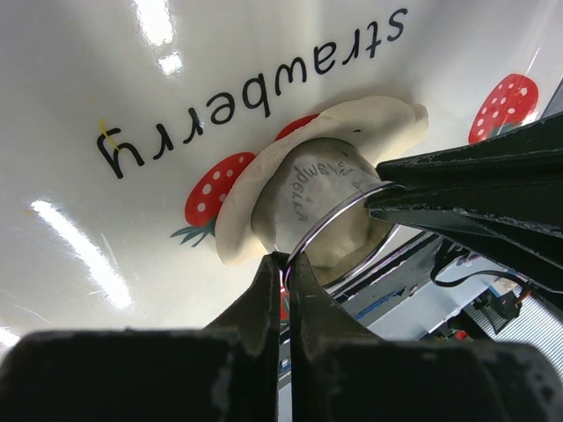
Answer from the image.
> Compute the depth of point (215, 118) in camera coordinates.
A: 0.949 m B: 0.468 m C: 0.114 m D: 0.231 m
C: 0.114 m
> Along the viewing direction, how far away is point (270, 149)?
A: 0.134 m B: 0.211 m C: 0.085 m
A: 0.134 m
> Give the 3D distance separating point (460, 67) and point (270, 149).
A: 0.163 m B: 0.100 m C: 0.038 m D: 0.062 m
B: 0.100 m
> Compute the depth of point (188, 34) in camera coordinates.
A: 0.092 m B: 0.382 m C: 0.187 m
A: 0.092 m
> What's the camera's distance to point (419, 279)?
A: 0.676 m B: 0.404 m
B: 0.404 m
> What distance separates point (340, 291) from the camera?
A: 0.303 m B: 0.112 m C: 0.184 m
A: 0.303 m
